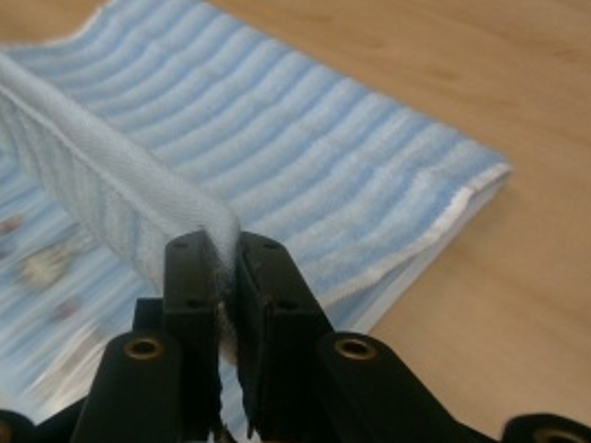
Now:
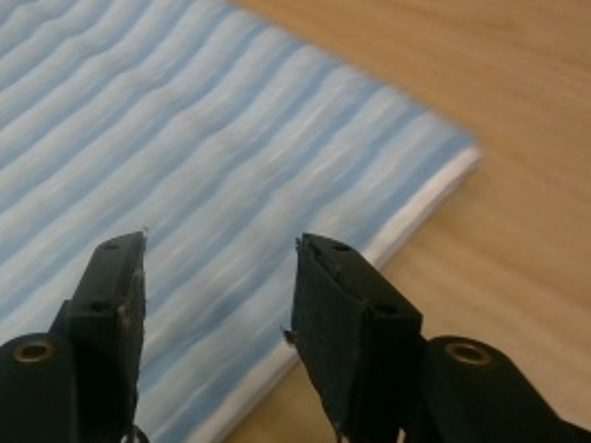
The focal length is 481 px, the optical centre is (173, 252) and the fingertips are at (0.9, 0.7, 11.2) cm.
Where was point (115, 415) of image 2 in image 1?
[206, 412]
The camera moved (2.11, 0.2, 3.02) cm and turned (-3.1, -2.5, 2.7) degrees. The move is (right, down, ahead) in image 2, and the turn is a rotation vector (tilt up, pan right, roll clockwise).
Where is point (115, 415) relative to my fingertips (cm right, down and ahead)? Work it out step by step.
Match in image 1: (206, 412)
Lens distortion: small
Corrected for the turn = (206, 412) rotated by (3.1, 2.5, -2.7) degrees = (233, 382)
Shift in x = 233 − 115 = 118 px
Pixels from centre = 233 − 173 = 60 px
Depth = (focal length × move right − pixels from centre × move ahead) / shift = (481 × 2.11 − 60 × 3.02) / 118 = (1014.91 − 181.2) / 118 = 833.71 / 118 = 7.1 cm
Right of the camera = (x − centre x) × depth / focal length = (115 − 173) × 7.1 / 481 = -0.9 cm
Down from the camera = (y − centre y) × depth / focal length = (415 − 252) × 7.1 / 481 = 2.4 cm
Offset = (right, down, depth) − fingertips = (-0.9, 2.4, 7.1) − (0.9, 0.7, 11.2) = (-1.8, 1.7, -4.1) cm
Would closing now pinch that exact spot? maybe
